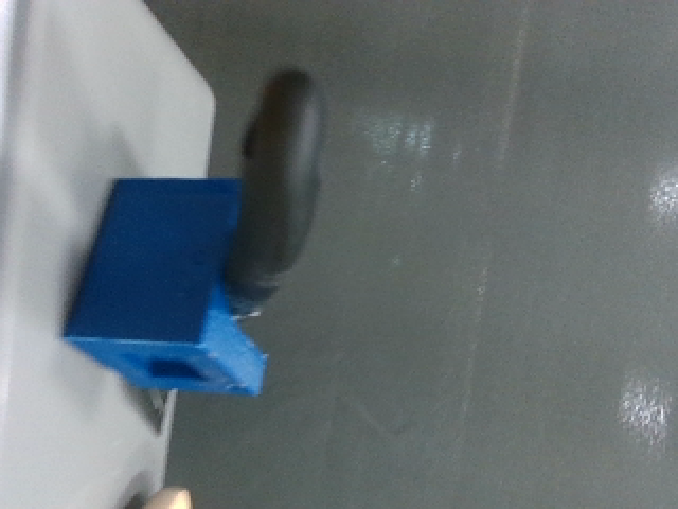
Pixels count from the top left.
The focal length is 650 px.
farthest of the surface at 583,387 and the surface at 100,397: The surface at 583,387.
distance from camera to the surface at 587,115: 47.2 centimeters.
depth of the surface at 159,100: 22.3 centimeters.
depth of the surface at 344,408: 45.6 centimeters.
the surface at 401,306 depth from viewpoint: 46.2 centimeters.
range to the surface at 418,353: 45.9 centimeters.
